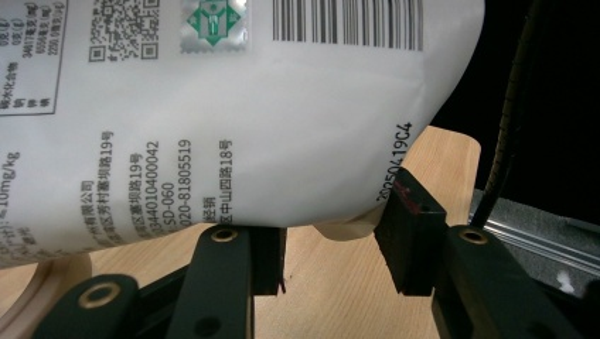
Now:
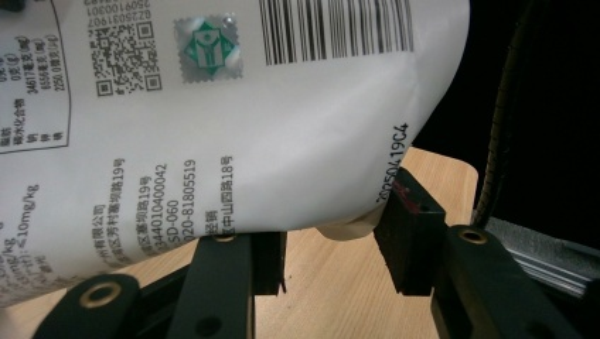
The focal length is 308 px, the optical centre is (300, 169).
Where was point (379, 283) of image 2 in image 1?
[375, 264]
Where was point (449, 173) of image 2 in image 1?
[450, 148]
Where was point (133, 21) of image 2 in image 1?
out of view
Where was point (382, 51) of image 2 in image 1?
moved
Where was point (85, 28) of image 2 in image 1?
out of view
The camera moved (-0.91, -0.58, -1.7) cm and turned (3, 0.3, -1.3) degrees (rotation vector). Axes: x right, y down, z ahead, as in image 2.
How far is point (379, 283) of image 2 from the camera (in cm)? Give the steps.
Same point in image 1: (375, 264)
Lens distortion: small
Without the rotation = (375, 264) rotated by (-3, -0.3, 1.3) degrees = (372, 284)
Disparity in x = 372 - 379 = -7 px, too small to triangulate
Depth ≈ 21.7 cm
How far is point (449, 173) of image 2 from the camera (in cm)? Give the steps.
Same point in image 1: (450, 148)
Lens distortion: small
Without the rotation = (450, 148) rotated by (-3, -0.3, 1.3) degrees = (448, 168)
Disparity in y = 168 - 173 = -5 px, too small to triangulate
Depth ≈ 34.0 cm
